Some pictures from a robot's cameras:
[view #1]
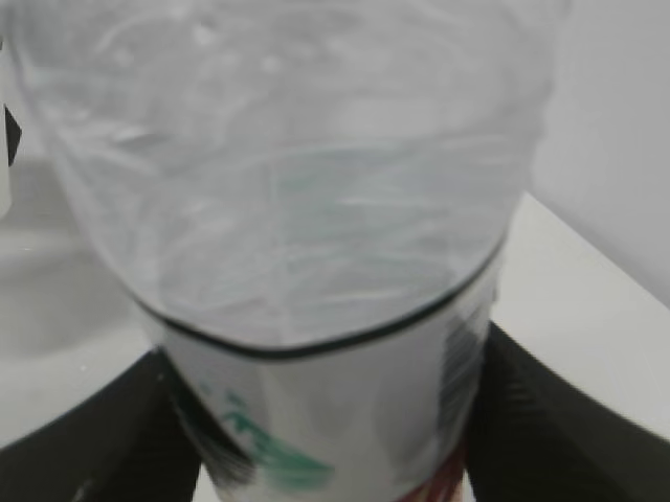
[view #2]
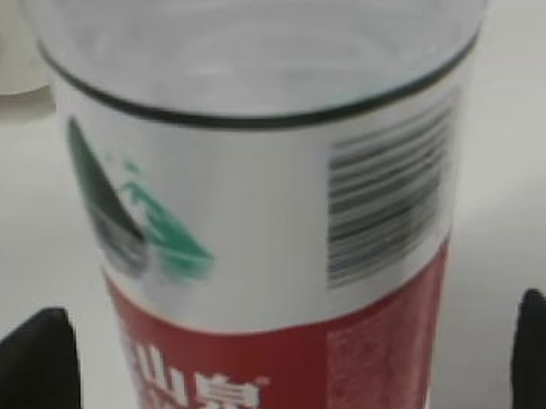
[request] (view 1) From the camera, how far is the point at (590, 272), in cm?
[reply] ~37.2cm
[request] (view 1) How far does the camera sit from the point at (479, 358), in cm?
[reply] ~9.6cm
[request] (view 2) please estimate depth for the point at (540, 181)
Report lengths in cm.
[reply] ~26.3cm
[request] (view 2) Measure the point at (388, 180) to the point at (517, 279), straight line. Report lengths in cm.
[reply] ~14.9cm
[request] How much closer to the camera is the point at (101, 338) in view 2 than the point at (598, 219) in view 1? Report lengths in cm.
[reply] 17.8cm
